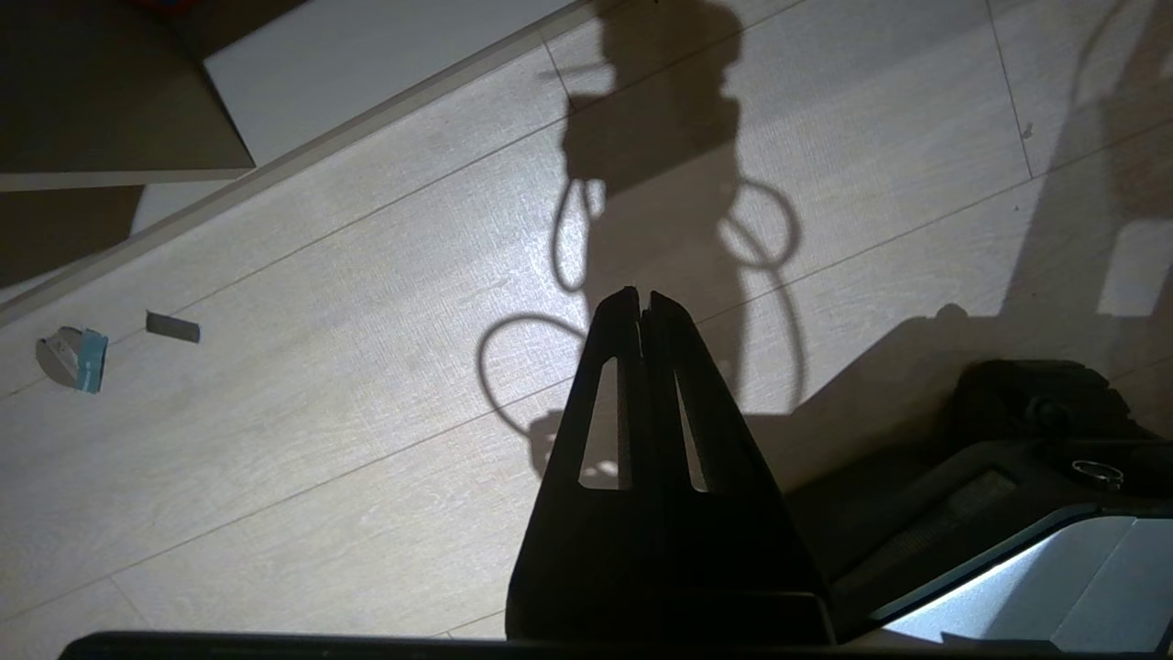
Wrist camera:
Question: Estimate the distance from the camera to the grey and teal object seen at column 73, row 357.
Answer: The depth is 53.2cm.

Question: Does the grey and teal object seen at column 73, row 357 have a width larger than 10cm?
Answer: No.

